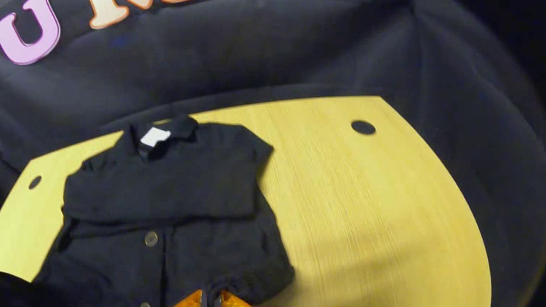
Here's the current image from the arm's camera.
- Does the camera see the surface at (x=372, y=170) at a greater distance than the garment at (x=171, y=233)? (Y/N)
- Y.
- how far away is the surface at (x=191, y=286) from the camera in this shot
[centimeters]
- Approx. 21.5 cm.
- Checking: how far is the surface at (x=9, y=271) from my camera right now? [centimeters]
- Approx. 18.2 cm.
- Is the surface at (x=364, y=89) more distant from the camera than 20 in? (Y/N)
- Y.
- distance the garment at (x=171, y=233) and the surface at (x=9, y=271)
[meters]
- Approx. 0.382 m.
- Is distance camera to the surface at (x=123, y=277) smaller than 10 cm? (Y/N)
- N.
